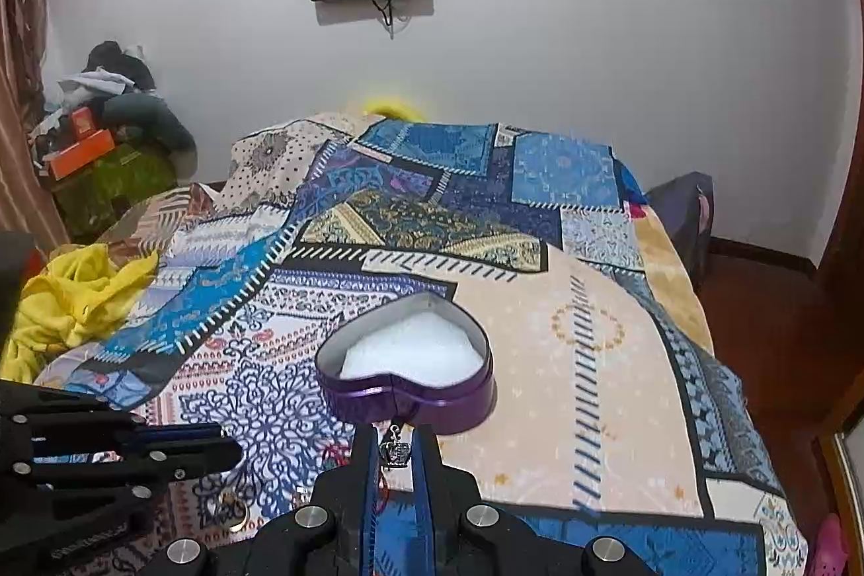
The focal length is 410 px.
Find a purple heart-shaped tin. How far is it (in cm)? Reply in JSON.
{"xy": [453, 408], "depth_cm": 20.0}
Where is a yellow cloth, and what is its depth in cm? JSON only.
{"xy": [82, 297], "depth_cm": 54.3}
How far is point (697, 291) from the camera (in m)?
1.15
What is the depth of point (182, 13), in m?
1.11
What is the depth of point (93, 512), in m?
0.11
